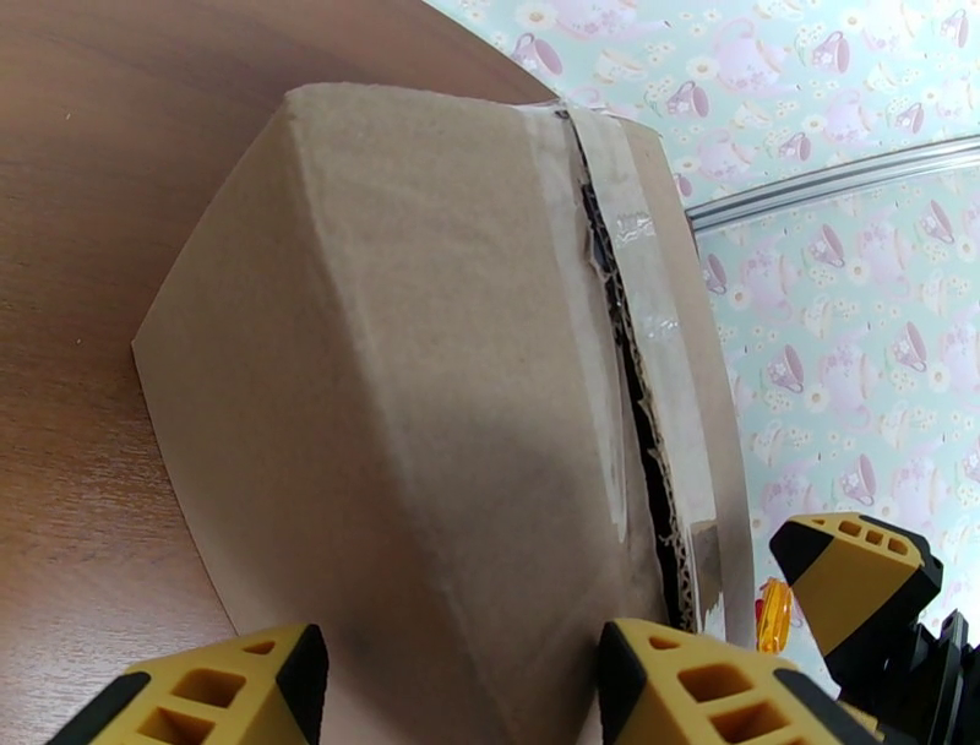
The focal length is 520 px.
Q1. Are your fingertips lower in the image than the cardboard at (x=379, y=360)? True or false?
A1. true

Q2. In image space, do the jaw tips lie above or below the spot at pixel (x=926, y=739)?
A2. above

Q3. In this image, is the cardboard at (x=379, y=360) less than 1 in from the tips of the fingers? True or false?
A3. false

